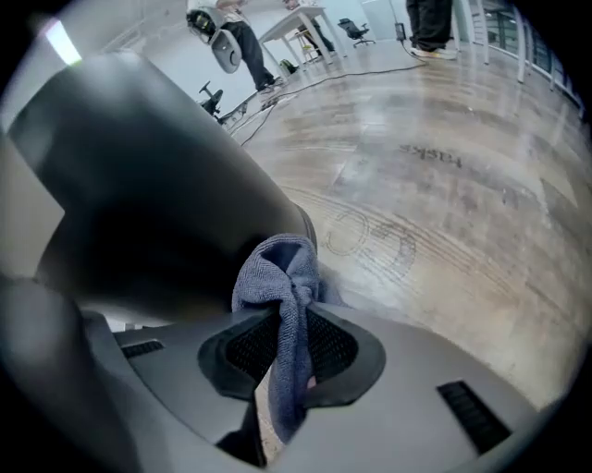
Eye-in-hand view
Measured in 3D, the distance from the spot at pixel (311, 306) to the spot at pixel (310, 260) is 3.5 cm.
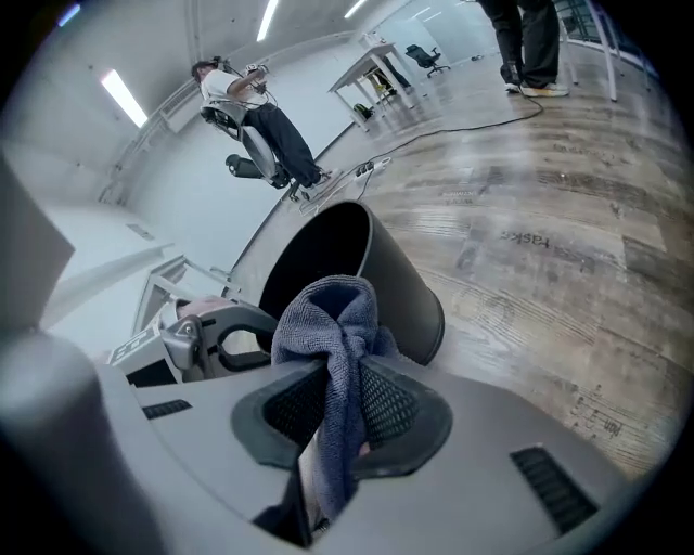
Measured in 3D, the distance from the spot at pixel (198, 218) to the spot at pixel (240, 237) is 92.8 cm.
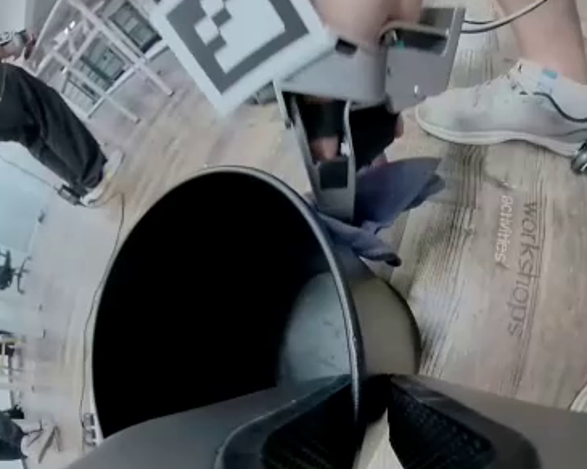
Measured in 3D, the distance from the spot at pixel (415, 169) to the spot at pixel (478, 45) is 55.0 cm.
